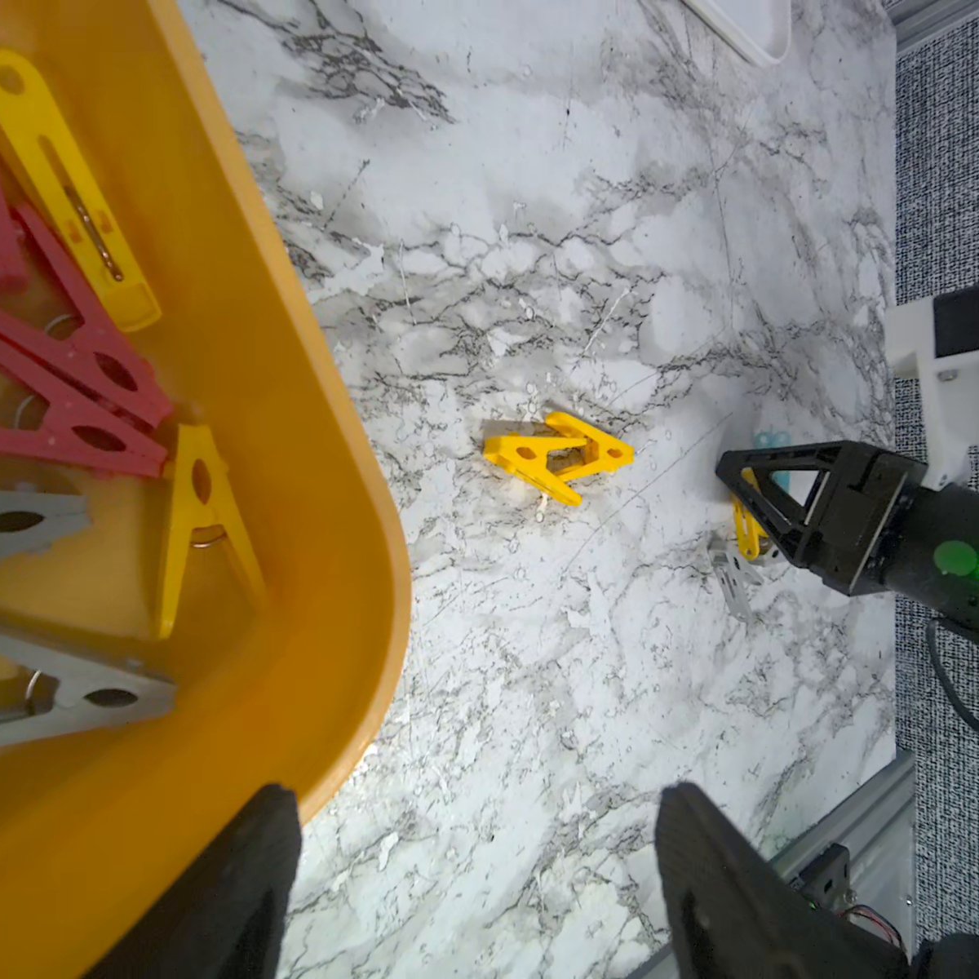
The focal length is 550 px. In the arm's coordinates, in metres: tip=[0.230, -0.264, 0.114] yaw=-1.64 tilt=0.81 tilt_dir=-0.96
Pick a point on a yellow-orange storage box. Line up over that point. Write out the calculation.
Yellow-orange storage box: at (323, 442)
Where the gripper would land: (363, 737)
Gap right in the image ≈ -0.005 m
Gap up in the image ≈ 0.063 m
Image right, in the arm's axes = (cos(yaw), sin(yaw)) = (cos(-1.64), sin(-1.64)) = (-0.069, -0.998)
Image up, in the arm's axes = (-sin(yaw), cos(yaw)) = (0.998, -0.069)
Move = gap right × image right + gap up × image up = -0.005 × (-0.069, -0.998) + 0.063 × (0.998, -0.069) = (0.063, 0.001) m
Goal = tip + move = (0.230, -0.264) + (0.063, 0.001) = (0.293, -0.263) m
Length of the move = √(0.063² + 0.001²) = 0.063 m
Lined up to begin with (within 0.02 m)? 0.063 ≥ 0.02, so no
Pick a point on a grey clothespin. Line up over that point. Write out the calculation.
Grey clothespin: at (731, 581)
Where the gripper would land: (363, 737)
Gap right in the image ≈ 0.290 m
Gap up in the image ≈ 0.002 m
Image right, in the arm's axes = (cos(yaw), sin(yaw)) = (cos(-1.64), sin(-1.64)) = (-0.069, -0.998)
Image up, in the arm's axes = (-sin(yaw), cos(yaw)) = (0.998, -0.069)
Move = gap right × image right + gap up × image up = 0.290 × (-0.069, -0.998) + 0.002 × (0.998, -0.069) = (-0.018, -0.290) m
Goal = tip + move = (0.230, -0.264) + (-0.018, -0.290) = (0.212, -0.554) m
Length of the move = √((-0.018)² + (-0.290)²) = 0.291 m
Lined up to begin with (within 0.02 m)? 0.291 ≥ 0.02, so no
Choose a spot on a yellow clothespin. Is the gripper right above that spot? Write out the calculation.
Yellow clothespin: at (577, 464)
Where the gripper would land: (363, 737)
Gap right in the image ≈ 0.142 m
Gap up in the image ≈ 0.066 m
Image right, in the arm's axes = (cos(yaw), sin(yaw)) = (cos(-1.64), sin(-1.64)) = (-0.069, -0.998)
Image up, in the arm's axes = (-sin(yaw), cos(yaw)) = (0.998, -0.069)
Move = gap right × image right + gap up × image up = 0.142 × (-0.069, -0.998) + 0.066 × (0.998, -0.069) = (0.056, -0.146) m
Goal = tip + move = (0.230, -0.264) + (0.056, -0.146) = (0.286, -0.410) m
Length of the move = √(0.056² + (-0.146)²) = 0.156 m
Lined up (within 0.02 m)? 0.156 ≥ 0.02, so no
